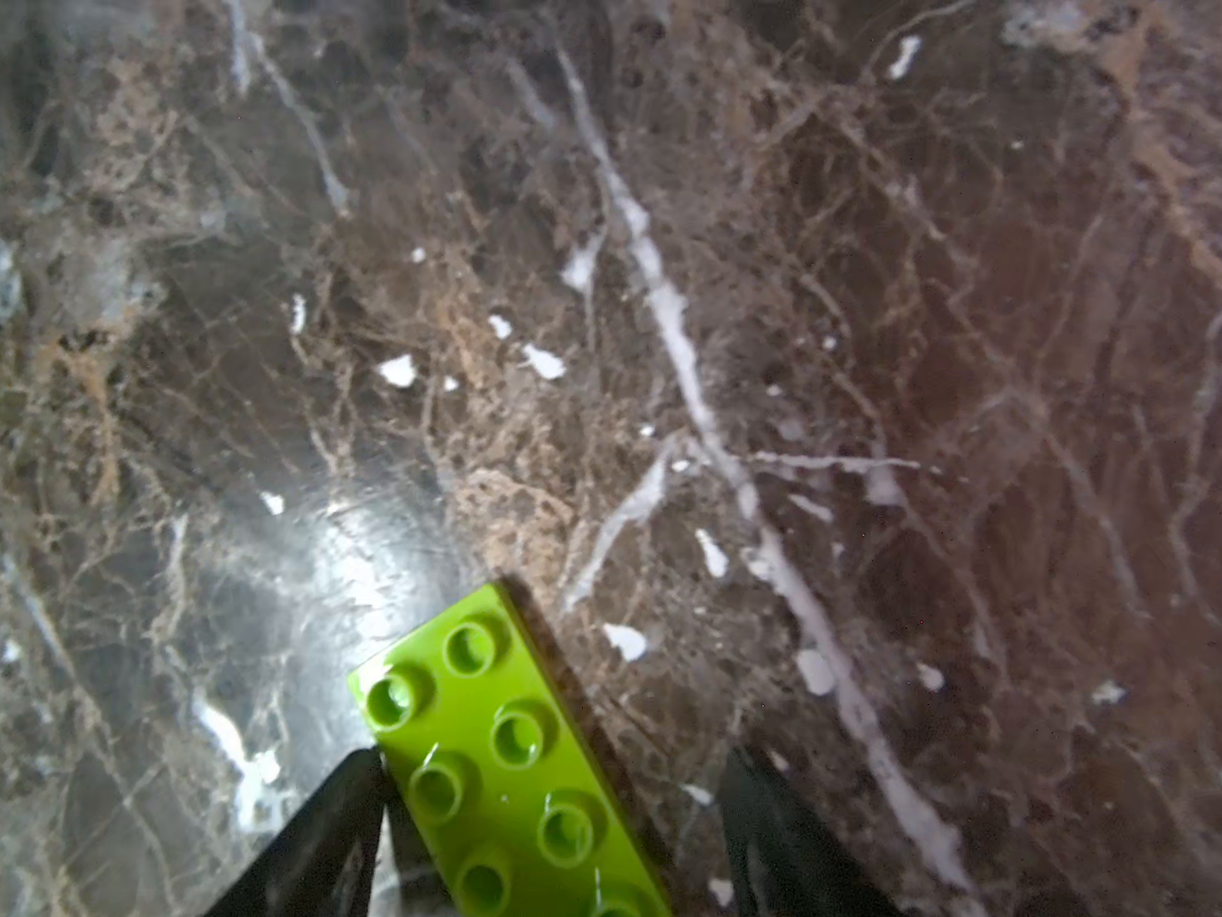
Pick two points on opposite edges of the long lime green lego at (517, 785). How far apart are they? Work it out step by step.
Physical span ≈ 3.2 cm
Opposite edges: (421, 834), (589, 749)
Span in pixels = √((589 - 421)² + (834 - 749)²) = 188 px
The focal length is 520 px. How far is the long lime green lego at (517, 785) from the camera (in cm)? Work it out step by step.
Distance from the camera = focal length × physical span / span in pixels = 520 × 3.2 / 188 = 8.9 cm
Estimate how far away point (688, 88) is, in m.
0.110
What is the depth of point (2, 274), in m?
0.117
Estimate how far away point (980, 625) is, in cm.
9.7
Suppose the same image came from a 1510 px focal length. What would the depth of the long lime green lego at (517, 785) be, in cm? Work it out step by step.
Distance from the camera = focal length × physical span / span in pixels = 1510 × 3.2 / 188 = 25.7 cm
